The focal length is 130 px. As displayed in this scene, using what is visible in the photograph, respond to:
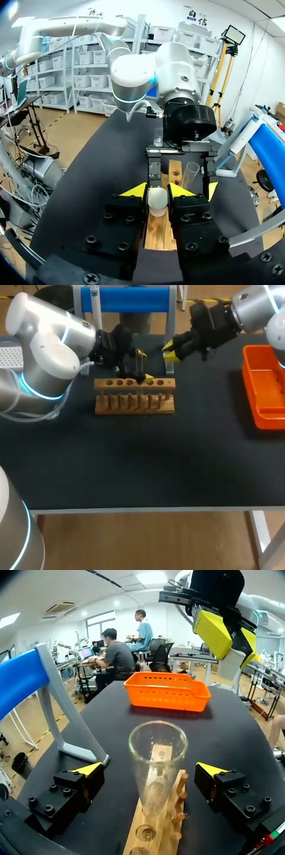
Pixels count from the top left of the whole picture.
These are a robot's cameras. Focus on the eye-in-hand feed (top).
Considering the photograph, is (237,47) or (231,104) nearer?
(237,47)

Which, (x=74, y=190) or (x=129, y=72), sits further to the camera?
(x=74, y=190)

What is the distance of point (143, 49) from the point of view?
1573mm

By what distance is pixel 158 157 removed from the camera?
21.0cm

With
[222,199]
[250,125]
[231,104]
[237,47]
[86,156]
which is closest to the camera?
[250,125]

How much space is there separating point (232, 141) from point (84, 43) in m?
2.38

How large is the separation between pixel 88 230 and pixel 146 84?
39.3 centimetres

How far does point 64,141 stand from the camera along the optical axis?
5.315 feet

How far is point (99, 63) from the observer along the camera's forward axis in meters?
1.65

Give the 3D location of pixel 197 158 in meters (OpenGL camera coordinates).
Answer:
(0.225, -0.067, -0.479)

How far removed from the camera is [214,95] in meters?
1.94

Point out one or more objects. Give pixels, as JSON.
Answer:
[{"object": "white stopper", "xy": [157, 201]}]

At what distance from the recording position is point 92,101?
2.04m

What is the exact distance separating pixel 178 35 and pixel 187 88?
68.91 inches

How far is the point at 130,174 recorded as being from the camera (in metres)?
0.40

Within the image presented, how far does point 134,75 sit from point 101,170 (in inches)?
12.30

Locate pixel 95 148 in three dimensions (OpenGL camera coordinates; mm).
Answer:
(-192, -23, -484)

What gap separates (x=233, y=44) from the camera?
0.99m
